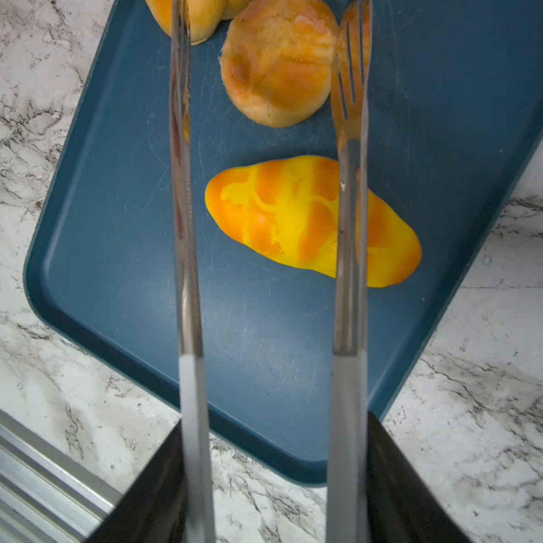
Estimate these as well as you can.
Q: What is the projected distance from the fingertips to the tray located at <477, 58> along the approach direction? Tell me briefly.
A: The axial distance from the jaws to the tray located at <477, 58> is 148 millimetres.
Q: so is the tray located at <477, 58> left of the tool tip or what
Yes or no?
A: No
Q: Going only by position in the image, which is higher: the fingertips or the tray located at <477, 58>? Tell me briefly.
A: In the image, the tray located at <477, 58> appears higher than the fingertips.
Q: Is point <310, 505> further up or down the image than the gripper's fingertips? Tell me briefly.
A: In the image, point <310, 505> appears further down.
